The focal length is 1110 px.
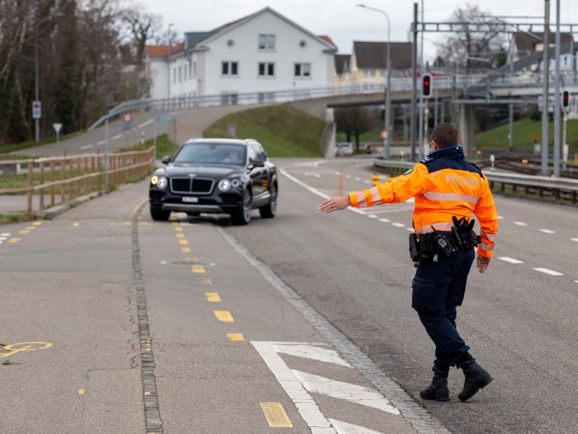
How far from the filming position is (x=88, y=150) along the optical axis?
2832 inches

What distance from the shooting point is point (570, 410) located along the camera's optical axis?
22.2ft

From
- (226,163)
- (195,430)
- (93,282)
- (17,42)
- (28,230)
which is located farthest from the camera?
(17,42)

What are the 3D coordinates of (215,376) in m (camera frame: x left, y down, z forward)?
(0.50, 1.08, 7.55)

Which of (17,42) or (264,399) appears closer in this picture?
(264,399)

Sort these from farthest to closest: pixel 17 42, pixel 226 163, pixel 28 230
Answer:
pixel 17 42 → pixel 226 163 → pixel 28 230

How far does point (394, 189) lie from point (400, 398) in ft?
4.52

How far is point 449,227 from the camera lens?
6982 millimetres

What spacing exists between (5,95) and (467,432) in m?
70.3

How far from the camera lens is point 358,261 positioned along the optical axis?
1556cm

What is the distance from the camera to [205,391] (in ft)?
23.2

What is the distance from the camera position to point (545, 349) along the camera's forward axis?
876 centimetres

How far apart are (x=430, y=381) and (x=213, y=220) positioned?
52.4 ft

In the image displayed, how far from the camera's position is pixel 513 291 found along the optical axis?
12.2 meters

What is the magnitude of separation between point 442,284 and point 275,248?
10.9m

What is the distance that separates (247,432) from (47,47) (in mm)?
69249

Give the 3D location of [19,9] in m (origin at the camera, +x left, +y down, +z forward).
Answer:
(15.16, -11.66, 63.06)

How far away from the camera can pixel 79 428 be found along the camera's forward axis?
240 inches

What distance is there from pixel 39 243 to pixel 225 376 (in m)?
10.2

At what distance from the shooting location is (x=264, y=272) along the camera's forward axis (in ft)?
46.6

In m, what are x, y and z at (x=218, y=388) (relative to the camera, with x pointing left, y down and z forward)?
(0.46, 1.11, 7.16)

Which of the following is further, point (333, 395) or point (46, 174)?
point (46, 174)

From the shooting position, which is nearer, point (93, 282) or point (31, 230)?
point (93, 282)
